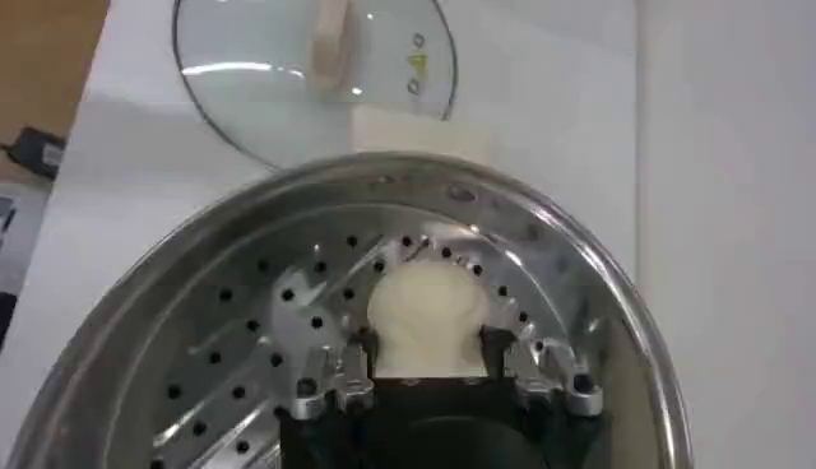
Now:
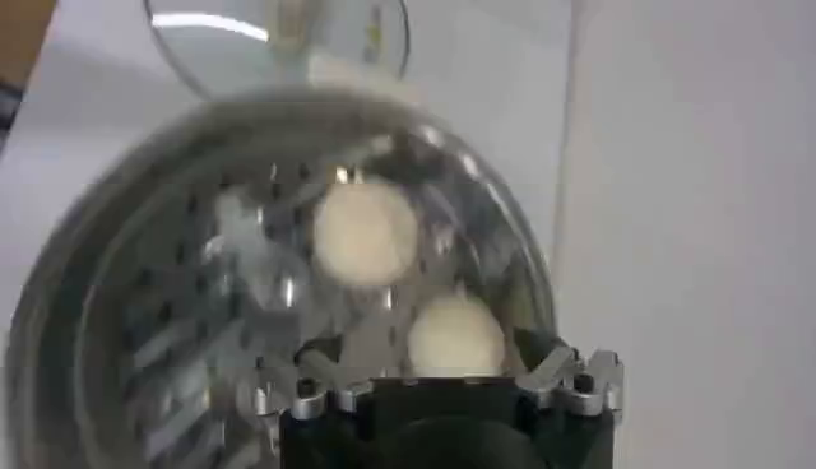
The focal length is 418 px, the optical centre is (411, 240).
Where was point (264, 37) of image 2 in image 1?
[300, 77]
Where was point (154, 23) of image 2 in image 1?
[185, 72]
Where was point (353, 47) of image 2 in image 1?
[396, 80]
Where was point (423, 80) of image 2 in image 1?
[475, 109]
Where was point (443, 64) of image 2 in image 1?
[494, 89]
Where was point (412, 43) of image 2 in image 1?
[460, 70]
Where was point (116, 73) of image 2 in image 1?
[149, 131]
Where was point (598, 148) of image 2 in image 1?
[681, 170]
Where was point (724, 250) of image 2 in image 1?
out of view
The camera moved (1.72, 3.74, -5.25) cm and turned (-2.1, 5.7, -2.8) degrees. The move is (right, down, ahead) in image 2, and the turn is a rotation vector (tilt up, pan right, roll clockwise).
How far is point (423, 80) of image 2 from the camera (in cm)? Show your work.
Same point in image 1: (475, 109)
Lens distortion: small
With the camera's turn undone = (475, 109) rotated by (2.1, -5.7, 2.8) degrees = (440, 96)
Disparity in x = 440 - 423 = 17 px
Pixels from centre = 440 - 411 = 29 px
Depth = (focal length × move right - pixels from centre × move ahead) / disparity = (418 × 1.72 - 29 × (-5.25)) / 17 = (718.96 - (-152.25)) / 17 = 871.21 / 17 = 51.2 cm
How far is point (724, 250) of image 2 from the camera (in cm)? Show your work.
Same point in image 1: out of view, so can't triangulate
Depth by eye ≈ 37.6 cm
